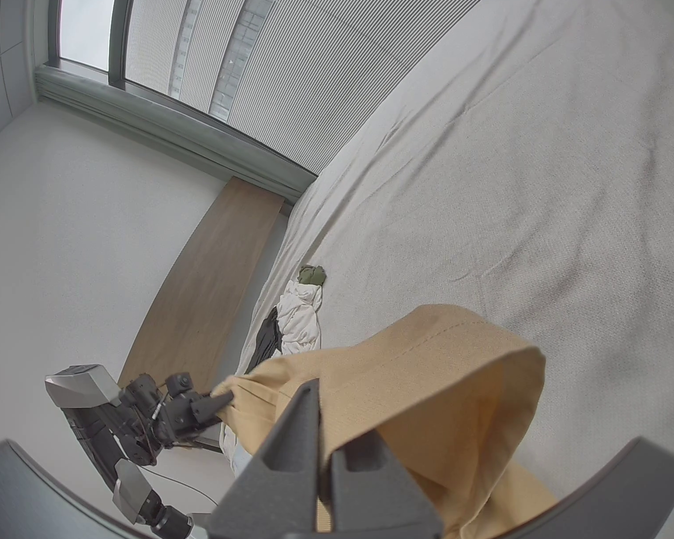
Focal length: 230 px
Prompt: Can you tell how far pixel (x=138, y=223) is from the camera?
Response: 38.6 inches

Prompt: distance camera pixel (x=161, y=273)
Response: 38.4 inches

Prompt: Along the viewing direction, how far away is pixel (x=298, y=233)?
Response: 41.3 inches

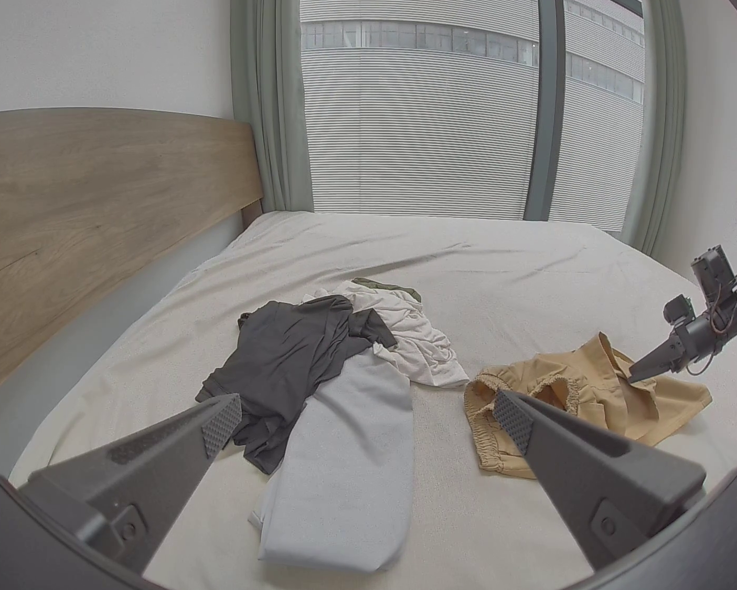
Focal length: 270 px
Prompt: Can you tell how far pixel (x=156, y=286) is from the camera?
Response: 25.0 inches

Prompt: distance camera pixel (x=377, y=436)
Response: 13.6 inches

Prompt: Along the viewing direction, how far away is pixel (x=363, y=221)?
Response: 48.1 inches

